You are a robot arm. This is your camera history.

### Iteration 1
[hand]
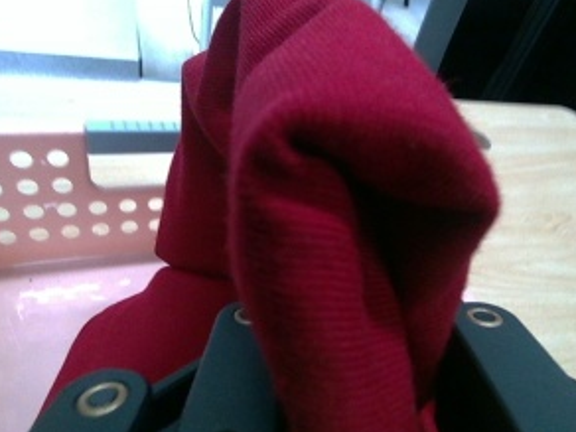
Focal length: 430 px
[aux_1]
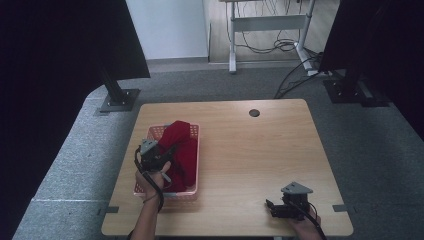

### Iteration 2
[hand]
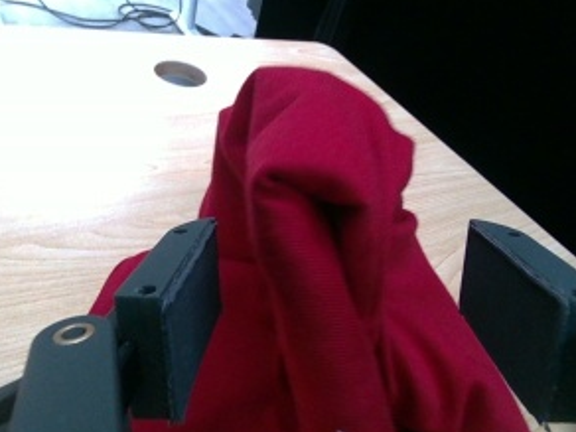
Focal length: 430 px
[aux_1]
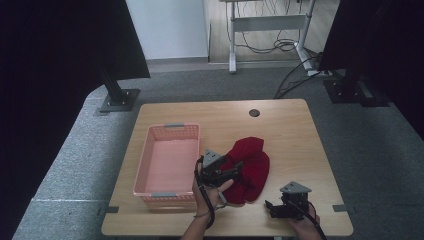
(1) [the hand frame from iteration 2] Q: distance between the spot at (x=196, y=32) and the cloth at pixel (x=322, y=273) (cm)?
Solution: 208.7 centimetres
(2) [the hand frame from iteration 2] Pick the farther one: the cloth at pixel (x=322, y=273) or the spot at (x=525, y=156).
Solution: the spot at (x=525, y=156)
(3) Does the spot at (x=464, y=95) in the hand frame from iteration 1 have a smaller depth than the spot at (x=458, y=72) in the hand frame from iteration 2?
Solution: nope
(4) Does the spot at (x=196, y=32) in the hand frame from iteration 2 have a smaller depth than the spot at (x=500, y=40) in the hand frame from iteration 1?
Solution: nope
